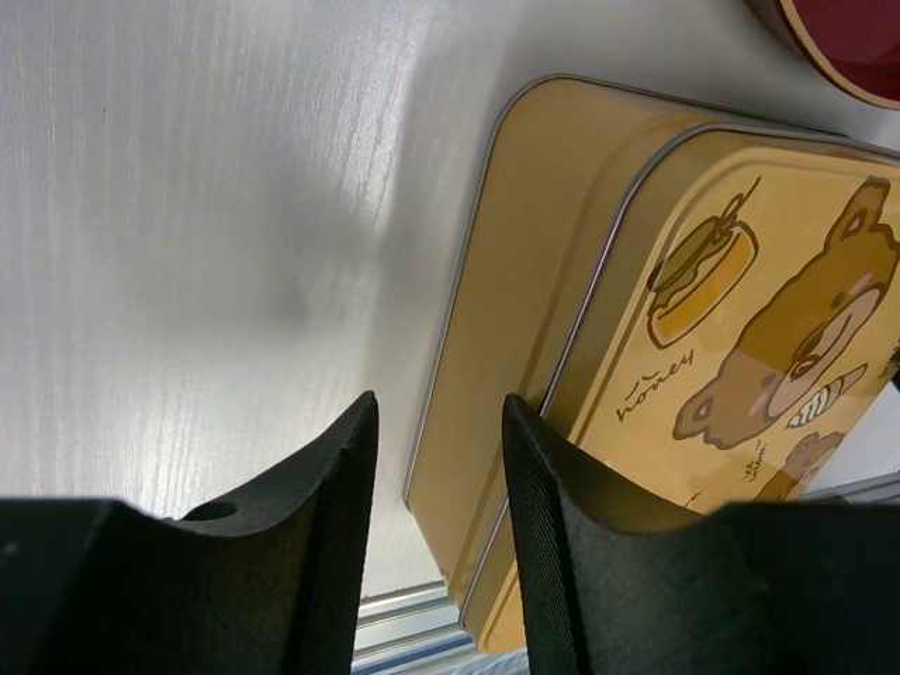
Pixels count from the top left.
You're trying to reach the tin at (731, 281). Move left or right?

right

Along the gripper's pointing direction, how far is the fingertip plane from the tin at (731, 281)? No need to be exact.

1 centimetre

